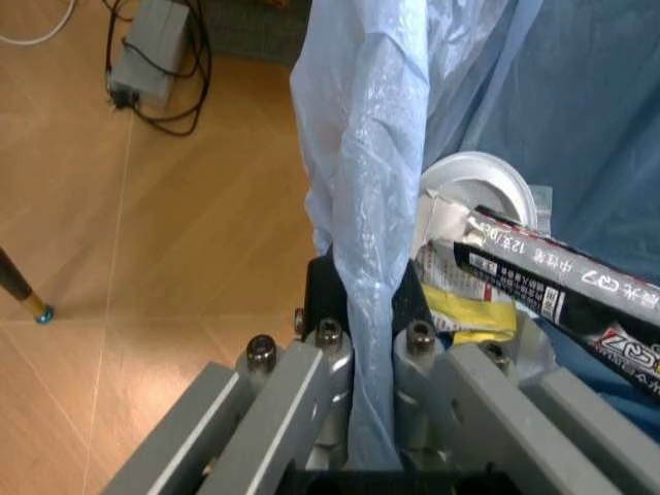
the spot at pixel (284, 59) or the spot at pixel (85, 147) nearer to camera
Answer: the spot at pixel (85, 147)
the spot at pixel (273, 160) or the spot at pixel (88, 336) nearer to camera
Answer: the spot at pixel (88, 336)
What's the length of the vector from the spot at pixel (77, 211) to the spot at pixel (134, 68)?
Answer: roughly 0.324 meters
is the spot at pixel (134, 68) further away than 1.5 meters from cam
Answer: no
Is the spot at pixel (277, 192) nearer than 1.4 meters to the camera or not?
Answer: yes
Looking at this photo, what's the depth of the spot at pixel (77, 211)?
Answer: roughly 0.817 meters
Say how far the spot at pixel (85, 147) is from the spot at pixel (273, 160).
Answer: roughly 0.485 meters
